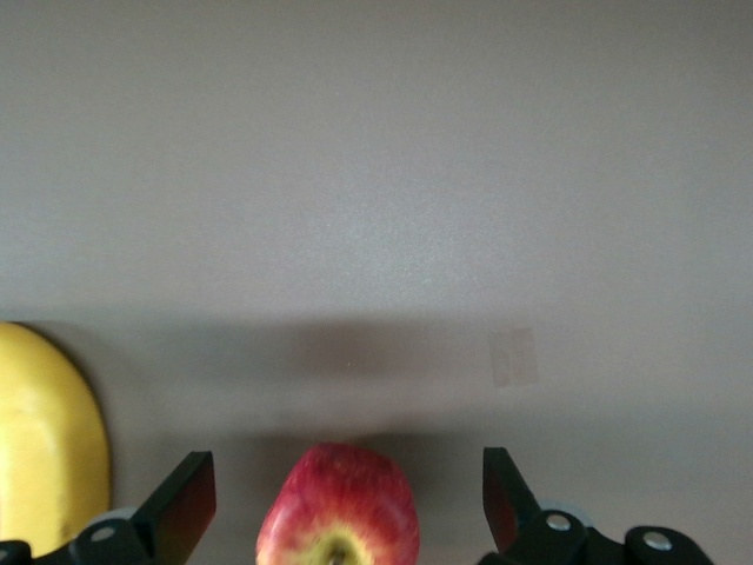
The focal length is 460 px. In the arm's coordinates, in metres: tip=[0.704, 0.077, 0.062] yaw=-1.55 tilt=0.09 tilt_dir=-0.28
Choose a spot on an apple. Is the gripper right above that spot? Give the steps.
Apple: pixel (338, 518)
Spot straight below the gripper: (357, 408)
Error right in the image: about -0.007 m
Error up in the image: about -0.025 m
Image right, in the arm's axes = (cos(yaw), sin(yaw)) = (cos(-1.55), sin(-1.55)) = (0.021, -1.000)
Image up, in the arm's axes = (-sin(yaw), cos(yaw)) = (1.000, 0.021)
Move = error right * image right + error up * image up = -0.007 * (0.021, -1.000) + (-0.025) * (1.000, 0.021) = (-0.025, 0.006) m
Target = tip + move = (0.704, 0.077) + (-0.025, 0.006) = (0.679, 0.083) m
Distance to move = sqrt((-0.025)^2 + 0.006^2) = 0.026 m
Lined up (within 0.02 m)? 0.026 >= 0.02, so no
